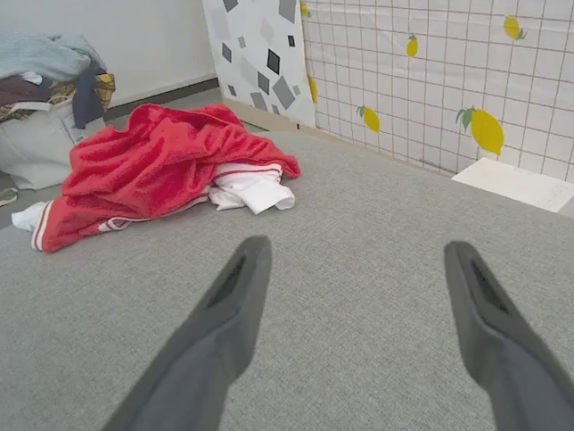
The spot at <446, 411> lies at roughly nine inches from the camera.
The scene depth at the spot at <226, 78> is sixty-six inches.
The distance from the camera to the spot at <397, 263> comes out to thirteen inches.
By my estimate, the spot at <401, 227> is fifteen inches from the camera.
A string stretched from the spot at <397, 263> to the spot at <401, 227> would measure two inches.
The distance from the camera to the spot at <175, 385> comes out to three inches.
